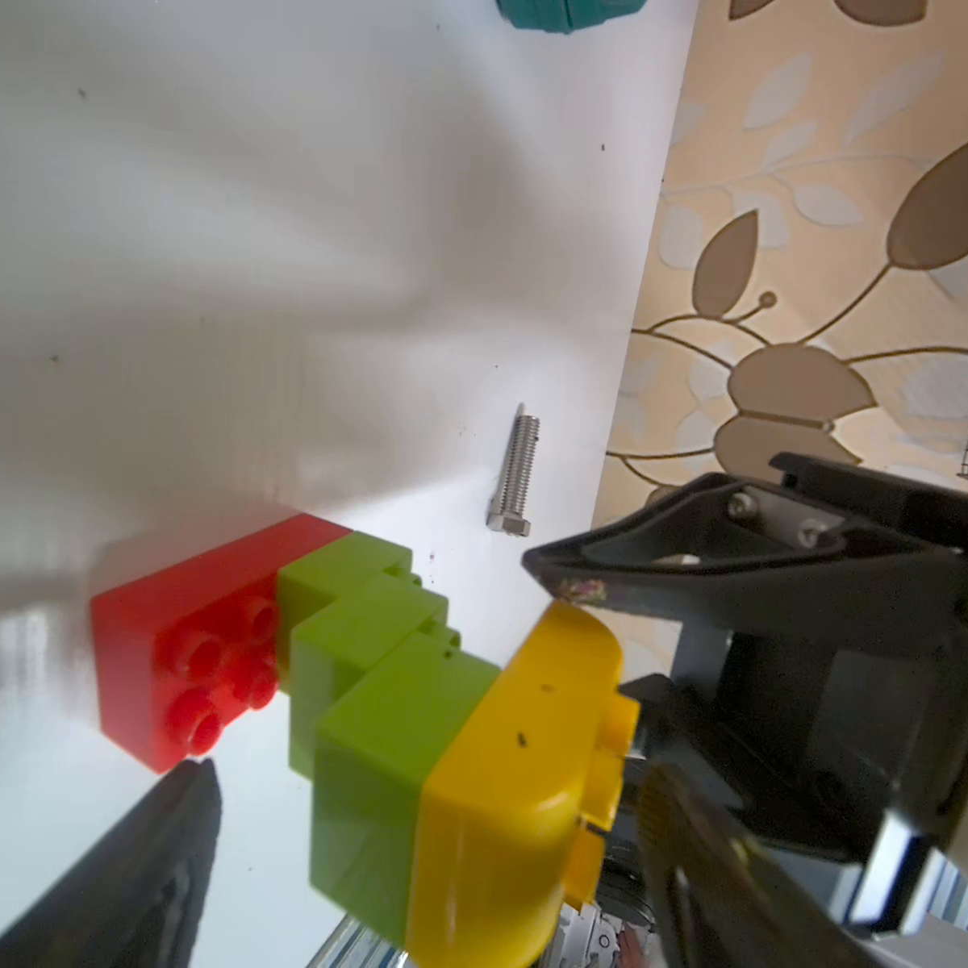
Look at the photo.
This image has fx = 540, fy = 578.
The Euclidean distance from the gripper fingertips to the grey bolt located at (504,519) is 20.4 centimeters.
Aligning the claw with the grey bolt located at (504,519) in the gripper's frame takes 4.0 centimeters to the right and 6.0 centimeters down.
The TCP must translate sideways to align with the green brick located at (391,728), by 0.6 centimeters to the left.
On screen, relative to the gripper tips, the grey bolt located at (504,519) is higher.
